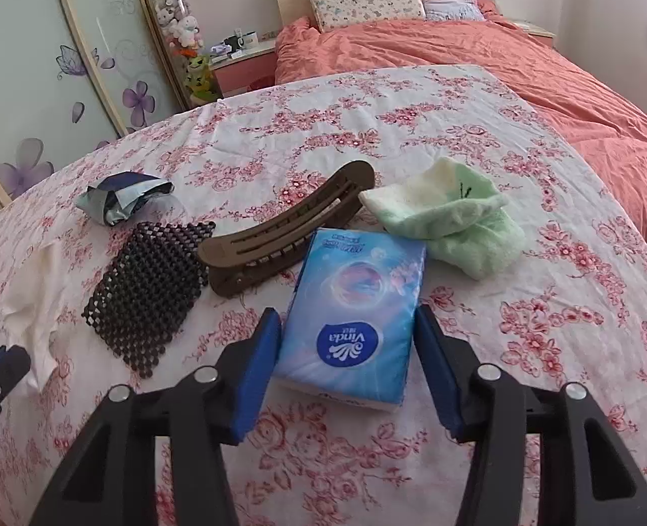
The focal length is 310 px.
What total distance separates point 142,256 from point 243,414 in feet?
0.484

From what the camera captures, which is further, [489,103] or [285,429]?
[489,103]

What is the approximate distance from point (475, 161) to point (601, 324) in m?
0.135

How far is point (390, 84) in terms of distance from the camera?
0.275 meters

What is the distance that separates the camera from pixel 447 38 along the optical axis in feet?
3.796

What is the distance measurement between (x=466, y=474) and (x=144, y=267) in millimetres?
202

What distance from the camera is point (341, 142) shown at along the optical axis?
22.1cm

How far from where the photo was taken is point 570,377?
96mm

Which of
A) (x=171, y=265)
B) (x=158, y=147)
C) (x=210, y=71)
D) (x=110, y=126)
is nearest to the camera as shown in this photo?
(x=171, y=265)

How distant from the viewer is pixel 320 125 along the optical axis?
0.792ft

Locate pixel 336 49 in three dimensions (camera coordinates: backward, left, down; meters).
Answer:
(-1.169, -0.040, -0.973)

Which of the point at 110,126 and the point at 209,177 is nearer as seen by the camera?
the point at 209,177

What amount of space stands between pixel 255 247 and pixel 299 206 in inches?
1.37

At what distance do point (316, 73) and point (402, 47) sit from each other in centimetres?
43.4

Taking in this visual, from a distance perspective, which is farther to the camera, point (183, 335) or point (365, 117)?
point (365, 117)

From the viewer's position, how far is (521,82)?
0.785 m

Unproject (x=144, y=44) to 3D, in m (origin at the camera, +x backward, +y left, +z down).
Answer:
(-1.394, 1.225, -1.388)

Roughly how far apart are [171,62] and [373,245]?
7.756 ft

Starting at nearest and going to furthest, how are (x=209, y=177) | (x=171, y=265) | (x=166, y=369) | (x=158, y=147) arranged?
(x=166, y=369)
(x=171, y=265)
(x=209, y=177)
(x=158, y=147)

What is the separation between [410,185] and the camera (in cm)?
16.7

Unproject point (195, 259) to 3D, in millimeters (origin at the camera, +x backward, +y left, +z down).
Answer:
(-171, 75, -1)

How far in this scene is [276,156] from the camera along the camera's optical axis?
22.6 cm

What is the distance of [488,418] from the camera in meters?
0.061
